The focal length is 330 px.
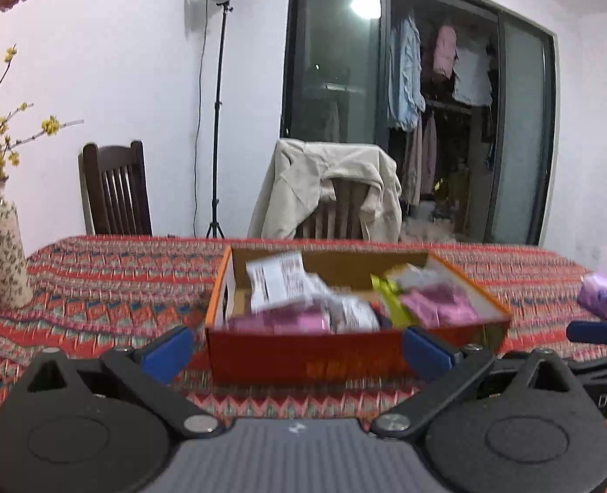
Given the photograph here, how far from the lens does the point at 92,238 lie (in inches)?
26.27

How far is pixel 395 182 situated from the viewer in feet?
4.196

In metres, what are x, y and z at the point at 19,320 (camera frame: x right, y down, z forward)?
(-0.389, 0.103, 0.316)

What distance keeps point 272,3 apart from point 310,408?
2.127 meters

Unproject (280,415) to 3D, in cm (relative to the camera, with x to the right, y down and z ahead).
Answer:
(-2.0, 14.8, 26.0)

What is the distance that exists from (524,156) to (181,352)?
9.573ft

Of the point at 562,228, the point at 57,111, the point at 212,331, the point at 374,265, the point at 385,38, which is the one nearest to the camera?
the point at 212,331

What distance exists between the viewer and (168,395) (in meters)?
0.068

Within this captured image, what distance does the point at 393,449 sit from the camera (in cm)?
5.2

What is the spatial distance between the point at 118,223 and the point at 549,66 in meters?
3.256

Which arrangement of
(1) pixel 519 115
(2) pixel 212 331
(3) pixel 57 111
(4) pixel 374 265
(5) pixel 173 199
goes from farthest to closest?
(1) pixel 519 115
(5) pixel 173 199
(3) pixel 57 111
(4) pixel 374 265
(2) pixel 212 331

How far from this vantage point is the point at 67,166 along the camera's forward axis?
0.652 meters

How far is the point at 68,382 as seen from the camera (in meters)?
0.063

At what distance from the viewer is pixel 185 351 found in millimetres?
122

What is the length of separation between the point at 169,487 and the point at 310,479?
2.3cm

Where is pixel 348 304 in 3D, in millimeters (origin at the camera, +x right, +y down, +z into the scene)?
(59, 76, 424)

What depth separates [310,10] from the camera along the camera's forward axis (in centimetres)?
175.5

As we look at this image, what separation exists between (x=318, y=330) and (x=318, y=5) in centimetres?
222.6

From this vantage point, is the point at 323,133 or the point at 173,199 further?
the point at 323,133

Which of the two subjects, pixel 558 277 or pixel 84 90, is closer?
pixel 558 277

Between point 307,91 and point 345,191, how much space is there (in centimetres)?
104.3

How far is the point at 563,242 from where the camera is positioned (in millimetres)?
2281

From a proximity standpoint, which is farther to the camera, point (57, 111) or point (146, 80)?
point (146, 80)
